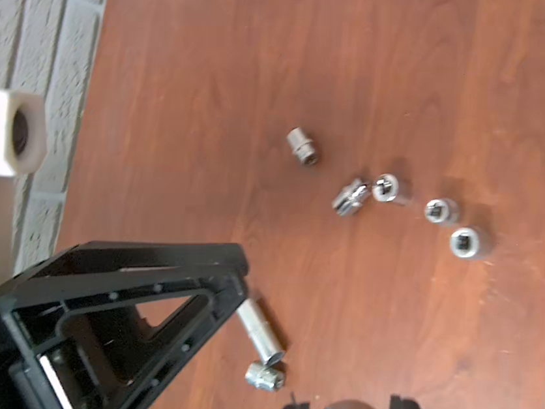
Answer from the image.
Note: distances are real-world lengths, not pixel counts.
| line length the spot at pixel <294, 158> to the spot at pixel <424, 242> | 0.12 m |
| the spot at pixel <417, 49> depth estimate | 0.27 m |
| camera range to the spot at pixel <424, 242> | 0.26 m |
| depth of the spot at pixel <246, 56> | 0.40 m |
